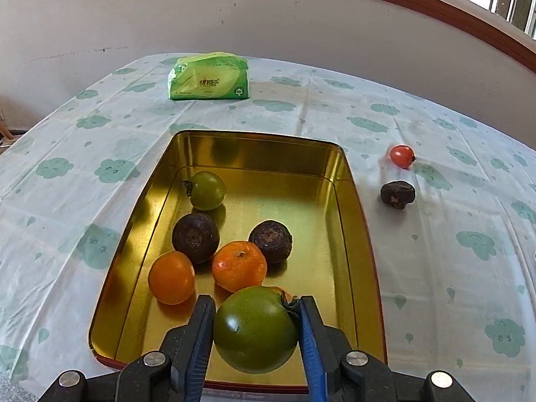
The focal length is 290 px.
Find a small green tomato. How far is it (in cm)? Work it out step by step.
Location: (207, 190)
Opposite edges: (198, 172), (214, 209)
Span in pixels = sqrt((214 - 198)^2 + (209 - 172)^2) = 40 px
Physical span: about 3.7 cm
Distance = focal length * physical span / span in pixels = 290 * 3.7 / 40 = 26.8 cm
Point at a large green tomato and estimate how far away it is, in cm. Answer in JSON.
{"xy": [254, 332], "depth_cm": 10.1}
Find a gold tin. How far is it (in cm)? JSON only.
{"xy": [358, 211], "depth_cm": 22.8}
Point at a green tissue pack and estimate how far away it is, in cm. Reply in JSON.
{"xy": [209, 77], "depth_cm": 42.6}
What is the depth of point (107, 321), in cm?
16.5
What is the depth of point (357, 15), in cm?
64.4
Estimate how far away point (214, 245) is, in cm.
23.0
